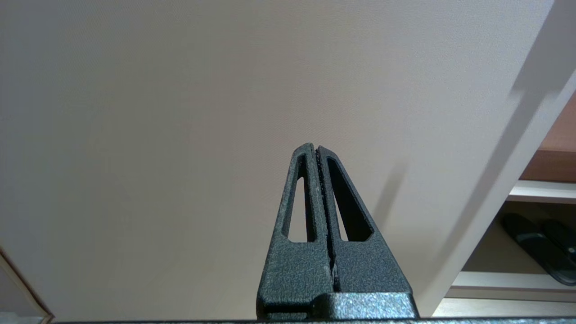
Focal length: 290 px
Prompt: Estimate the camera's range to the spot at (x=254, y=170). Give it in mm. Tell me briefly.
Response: The camera is separated from the spot at (x=254, y=170) by 478 mm.

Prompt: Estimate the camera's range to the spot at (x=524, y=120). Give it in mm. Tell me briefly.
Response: The camera is separated from the spot at (x=524, y=120) by 446 mm.

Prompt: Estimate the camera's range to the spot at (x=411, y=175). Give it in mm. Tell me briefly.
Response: The camera is separated from the spot at (x=411, y=175) by 496 mm.

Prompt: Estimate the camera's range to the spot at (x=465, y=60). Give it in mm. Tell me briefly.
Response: The camera is separated from the spot at (x=465, y=60) by 391 mm.

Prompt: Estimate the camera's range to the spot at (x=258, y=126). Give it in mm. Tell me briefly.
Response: The camera is separated from the spot at (x=258, y=126) by 435 mm.

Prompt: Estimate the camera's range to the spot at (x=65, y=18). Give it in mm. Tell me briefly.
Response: The camera is separated from the spot at (x=65, y=18) by 349 mm.

